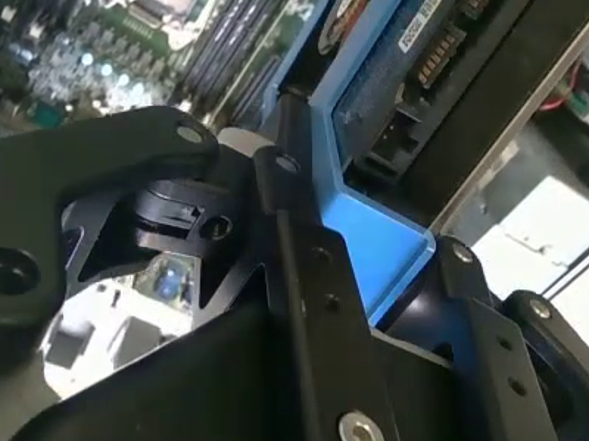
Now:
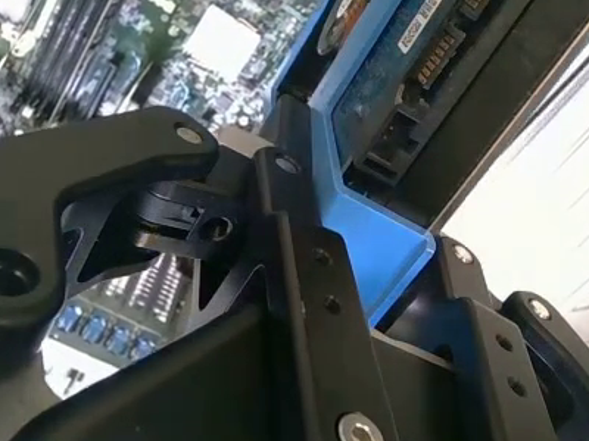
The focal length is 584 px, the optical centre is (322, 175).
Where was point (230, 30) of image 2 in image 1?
hidden
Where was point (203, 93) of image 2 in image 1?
hidden
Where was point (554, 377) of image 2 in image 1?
on the gripper
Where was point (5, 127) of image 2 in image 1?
hidden
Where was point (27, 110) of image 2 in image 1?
[185, 105]
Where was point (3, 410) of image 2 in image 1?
on the gripper
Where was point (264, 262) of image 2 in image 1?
on the gripper
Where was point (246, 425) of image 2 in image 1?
on the gripper
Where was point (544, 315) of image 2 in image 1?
on the gripper
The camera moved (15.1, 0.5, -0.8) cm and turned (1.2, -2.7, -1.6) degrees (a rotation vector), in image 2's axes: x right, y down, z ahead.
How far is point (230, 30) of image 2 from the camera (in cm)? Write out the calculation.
Match in image 1: hidden, so can't triangulate
Depth by eye ≈ 43.8 cm
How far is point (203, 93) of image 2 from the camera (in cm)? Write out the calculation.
Match in image 1: hidden, so can't triangulate
Depth by eye ≈ 46.8 cm
